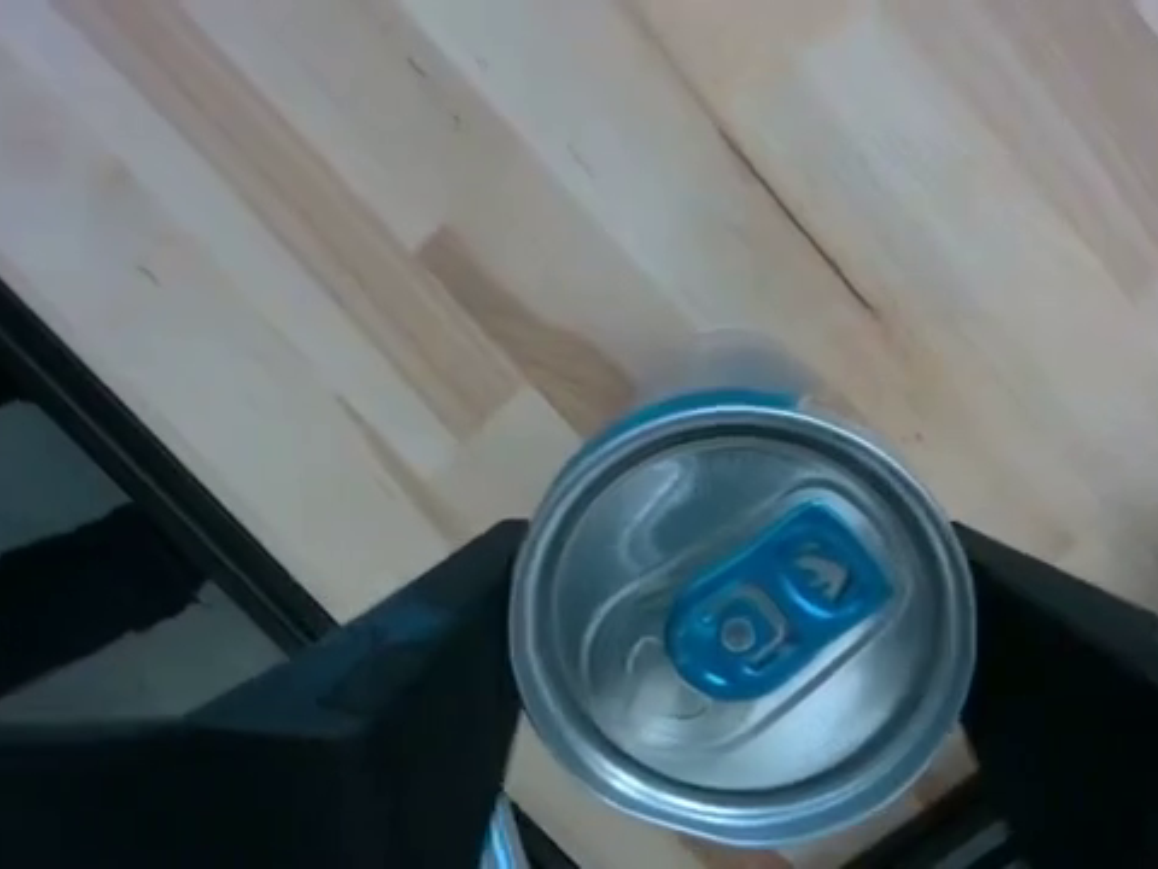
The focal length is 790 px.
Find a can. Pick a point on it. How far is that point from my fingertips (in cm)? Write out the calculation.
Where the fingertips would meet: at (749, 566), depth ≈ 10.9 cm
Can: at (744, 582), depth ≈ 8.5 cm
Forward = object depth - fingertip depth = 8.5 - 10.9 = -2.4 cm
Right of the fingertips ≈ -0.3 cm
Down from the fingertips ≈ -0.2 cm
Total distance = √(forward² + right² + down²) = √((-2.4)² + (-0.3)² + (-0.2)²) = 2.4 cm
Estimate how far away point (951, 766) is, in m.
0.238
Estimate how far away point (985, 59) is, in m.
0.196
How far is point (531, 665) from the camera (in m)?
0.087
